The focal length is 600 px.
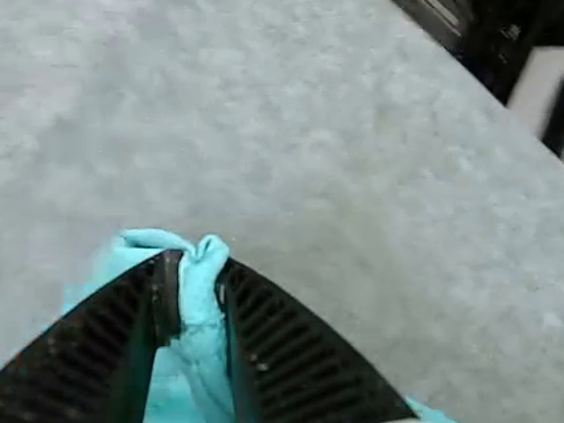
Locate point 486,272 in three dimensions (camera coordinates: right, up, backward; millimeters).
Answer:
(135, -40, -422)

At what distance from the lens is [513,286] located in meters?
0.430

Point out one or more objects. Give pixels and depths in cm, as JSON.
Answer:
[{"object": "teal shirt", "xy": [190, 316], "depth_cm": 12.3}]

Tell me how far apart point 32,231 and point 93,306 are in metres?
0.217

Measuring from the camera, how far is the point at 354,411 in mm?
89

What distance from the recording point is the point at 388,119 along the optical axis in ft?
1.334

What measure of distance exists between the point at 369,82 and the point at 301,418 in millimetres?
342

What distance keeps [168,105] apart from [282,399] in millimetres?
279

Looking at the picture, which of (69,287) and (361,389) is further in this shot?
(69,287)

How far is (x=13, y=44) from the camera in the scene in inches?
12.35

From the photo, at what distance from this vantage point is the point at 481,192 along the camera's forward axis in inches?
16.90

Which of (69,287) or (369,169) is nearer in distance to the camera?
(69,287)

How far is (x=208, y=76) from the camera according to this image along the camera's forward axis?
0.358 meters

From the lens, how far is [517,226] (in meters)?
0.438

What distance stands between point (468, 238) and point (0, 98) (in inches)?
12.06

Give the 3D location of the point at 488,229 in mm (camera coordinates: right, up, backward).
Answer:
(138, -11, -428)

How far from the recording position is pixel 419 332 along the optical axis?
39.4cm

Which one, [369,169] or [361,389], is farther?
[369,169]
